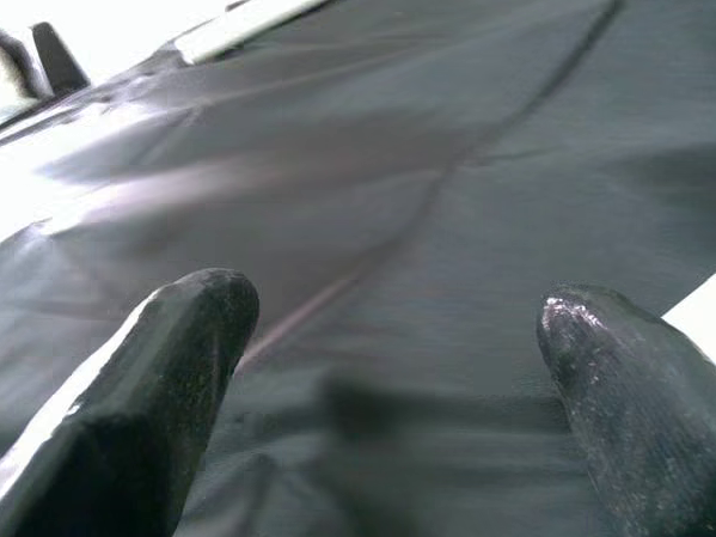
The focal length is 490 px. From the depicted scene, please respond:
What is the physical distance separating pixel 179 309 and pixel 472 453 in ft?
0.217

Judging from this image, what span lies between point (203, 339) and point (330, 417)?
0.163 feet

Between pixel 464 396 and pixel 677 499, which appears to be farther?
pixel 464 396

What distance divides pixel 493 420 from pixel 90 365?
0.256ft

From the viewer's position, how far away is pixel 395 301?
13.5cm

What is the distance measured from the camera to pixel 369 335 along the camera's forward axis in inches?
5.09

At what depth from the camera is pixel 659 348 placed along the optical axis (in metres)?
0.070

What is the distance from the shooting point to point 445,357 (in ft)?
0.386

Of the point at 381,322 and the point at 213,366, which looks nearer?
the point at 213,366

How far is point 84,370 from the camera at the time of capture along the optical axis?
0.066 meters

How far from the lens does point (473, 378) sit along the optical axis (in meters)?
0.112

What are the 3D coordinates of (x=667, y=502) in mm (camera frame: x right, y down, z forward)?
(41, 31, 65)

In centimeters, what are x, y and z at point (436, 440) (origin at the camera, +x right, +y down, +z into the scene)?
(1.7, 3.7, 10.6)

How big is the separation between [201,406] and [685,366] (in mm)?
70

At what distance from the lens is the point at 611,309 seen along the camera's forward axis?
0.265 feet

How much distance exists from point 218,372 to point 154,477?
2.2cm

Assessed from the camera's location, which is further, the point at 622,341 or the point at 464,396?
the point at 464,396

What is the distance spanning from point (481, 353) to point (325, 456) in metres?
0.043

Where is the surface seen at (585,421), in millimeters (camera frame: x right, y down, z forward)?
(38, 26, 82)

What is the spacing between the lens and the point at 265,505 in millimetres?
108

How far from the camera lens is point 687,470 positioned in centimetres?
6.2
